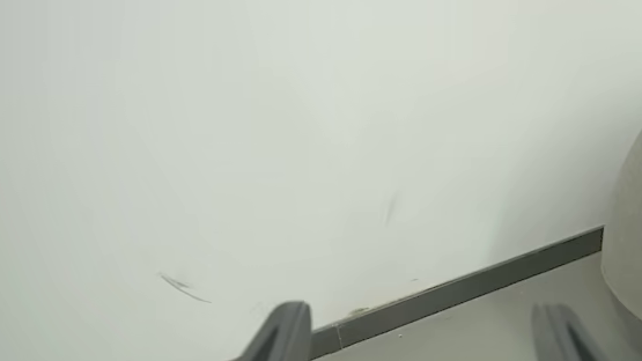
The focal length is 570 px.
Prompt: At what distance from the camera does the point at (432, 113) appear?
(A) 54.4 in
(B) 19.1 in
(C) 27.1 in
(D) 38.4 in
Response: (C) 27.1 in

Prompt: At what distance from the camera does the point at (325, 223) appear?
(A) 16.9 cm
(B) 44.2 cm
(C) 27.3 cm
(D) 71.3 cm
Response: (D) 71.3 cm

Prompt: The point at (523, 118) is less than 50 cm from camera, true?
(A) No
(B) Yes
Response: (A) No

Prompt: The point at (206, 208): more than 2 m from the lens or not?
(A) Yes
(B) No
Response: (B) No

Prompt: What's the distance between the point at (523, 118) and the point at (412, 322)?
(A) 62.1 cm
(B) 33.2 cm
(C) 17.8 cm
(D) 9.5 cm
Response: (B) 33.2 cm

